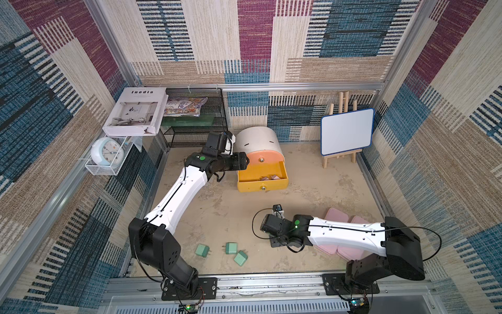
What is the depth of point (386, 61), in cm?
89.3
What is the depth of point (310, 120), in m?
1.158
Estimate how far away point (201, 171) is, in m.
0.539
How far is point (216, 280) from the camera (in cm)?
76.5
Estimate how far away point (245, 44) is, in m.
0.821
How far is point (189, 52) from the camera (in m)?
0.842
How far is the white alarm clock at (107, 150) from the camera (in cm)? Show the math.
Real size ≈ 9.7 cm
Edge pixels: (107, 136), (107, 165)
Apparent size = 165 - 136 = 29 px
Focal length ≈ 200 px
Distance from the camera = focal length · real size / apparent size = 200 · 9.7 / 29 = 66.9 cm
